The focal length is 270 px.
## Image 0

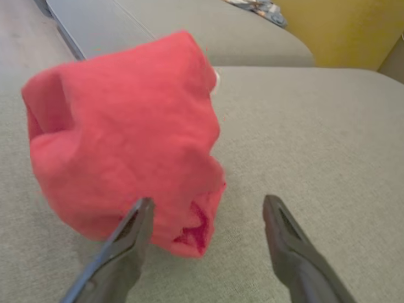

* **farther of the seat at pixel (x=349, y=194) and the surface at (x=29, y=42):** the surface at (x=29, y=42)
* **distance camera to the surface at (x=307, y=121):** 0.367 m
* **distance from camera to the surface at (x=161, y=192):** 0.146 m
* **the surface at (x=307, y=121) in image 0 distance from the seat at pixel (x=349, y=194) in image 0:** 0.126 m
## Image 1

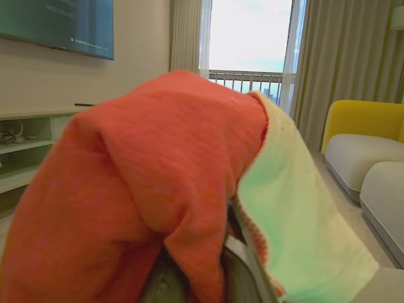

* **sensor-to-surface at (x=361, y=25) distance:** 3.248 m
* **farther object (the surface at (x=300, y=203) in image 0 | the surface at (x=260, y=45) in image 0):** the surface at (x=260, y=45) in image 0
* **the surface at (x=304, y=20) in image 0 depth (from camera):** 0.915 m
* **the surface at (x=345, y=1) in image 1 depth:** 3.262 m
